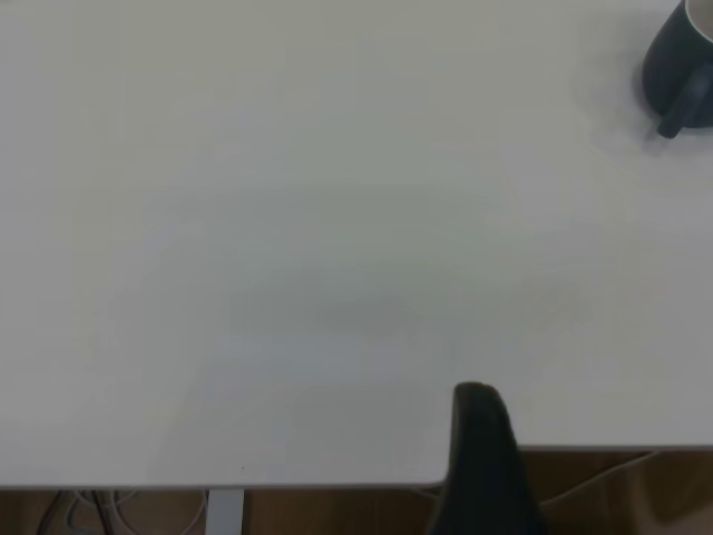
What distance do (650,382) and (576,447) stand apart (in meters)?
0.073

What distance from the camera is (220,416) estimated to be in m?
0.473

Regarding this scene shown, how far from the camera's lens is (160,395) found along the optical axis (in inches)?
18.83

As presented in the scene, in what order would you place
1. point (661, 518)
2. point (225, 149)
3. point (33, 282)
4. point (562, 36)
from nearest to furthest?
point (33, 282)
point (225, 149)
point (562, 36)
point (661, 518)

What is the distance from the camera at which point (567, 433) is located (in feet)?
1.546

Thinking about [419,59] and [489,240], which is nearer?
[489,240]

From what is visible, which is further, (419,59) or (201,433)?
(419,59)

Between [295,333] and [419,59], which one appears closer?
[295,333]

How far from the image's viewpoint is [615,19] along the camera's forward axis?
2.036 feet

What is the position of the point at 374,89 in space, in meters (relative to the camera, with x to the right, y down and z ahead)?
(0.009, -0.160, 0.587)

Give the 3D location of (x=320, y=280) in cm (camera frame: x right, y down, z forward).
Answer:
(-3.3, 0.4, 51.5)

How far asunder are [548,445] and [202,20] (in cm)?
46.1

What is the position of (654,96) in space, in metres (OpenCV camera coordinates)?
(0.232, -0.144, 0.552)

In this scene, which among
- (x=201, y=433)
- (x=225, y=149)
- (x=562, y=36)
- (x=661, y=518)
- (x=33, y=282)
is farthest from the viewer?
(x=661, y=518)

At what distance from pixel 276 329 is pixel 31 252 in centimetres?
19.7

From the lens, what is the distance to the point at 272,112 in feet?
1.890

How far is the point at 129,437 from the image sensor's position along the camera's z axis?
0.466m

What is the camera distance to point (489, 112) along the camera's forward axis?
1.899 ft

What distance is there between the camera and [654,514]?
127.0 cm

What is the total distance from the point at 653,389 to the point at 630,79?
0.273m

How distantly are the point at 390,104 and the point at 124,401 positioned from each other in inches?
12.51

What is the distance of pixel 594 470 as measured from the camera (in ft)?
4.278

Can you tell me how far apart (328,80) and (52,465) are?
0.367 meters
